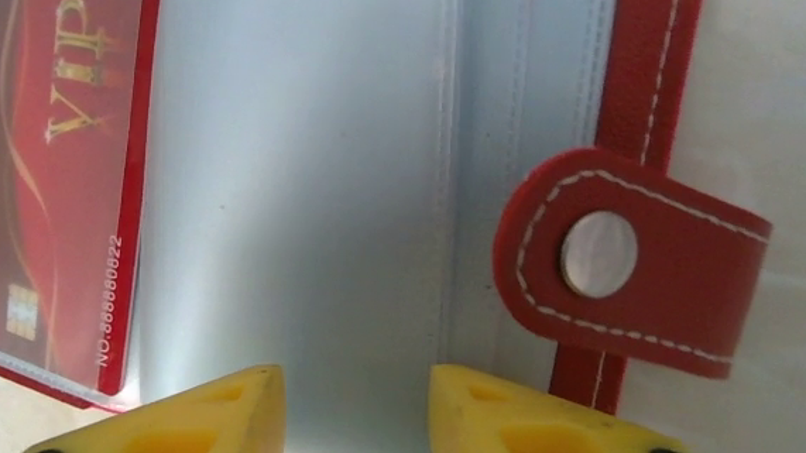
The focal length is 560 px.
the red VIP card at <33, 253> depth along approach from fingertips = 3.3 cm
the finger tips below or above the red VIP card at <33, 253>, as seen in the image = Below
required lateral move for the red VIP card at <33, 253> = Left
